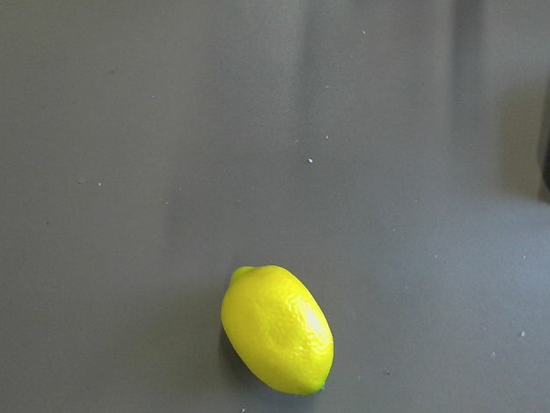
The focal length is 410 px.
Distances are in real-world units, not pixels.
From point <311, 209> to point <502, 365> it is 18 centimeters.
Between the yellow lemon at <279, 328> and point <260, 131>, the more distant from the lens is point <260, 131>.
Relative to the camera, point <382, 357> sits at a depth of 30 centimeters.
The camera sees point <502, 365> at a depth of 30 centimeters.
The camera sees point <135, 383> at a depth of 30 centimeters.
